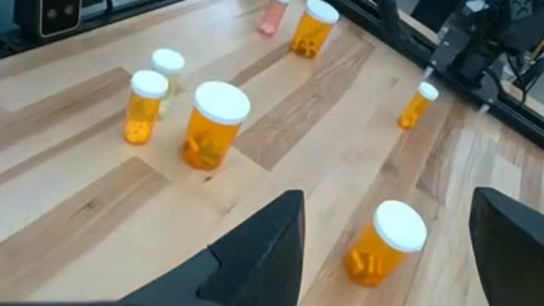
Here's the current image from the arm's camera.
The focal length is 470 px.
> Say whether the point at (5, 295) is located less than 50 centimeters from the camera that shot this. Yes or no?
yes
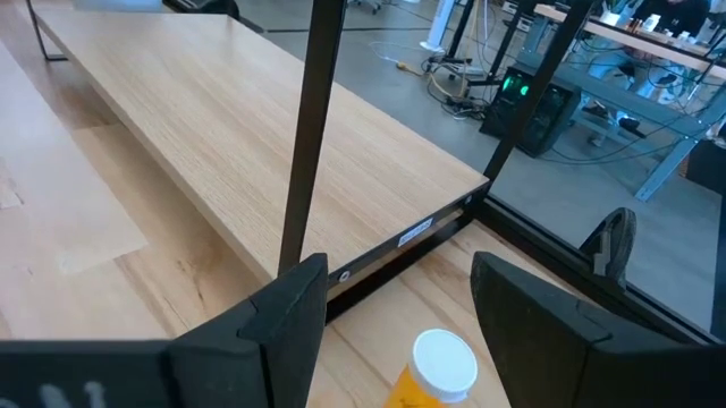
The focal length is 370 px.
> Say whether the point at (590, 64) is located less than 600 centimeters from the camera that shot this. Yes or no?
yes
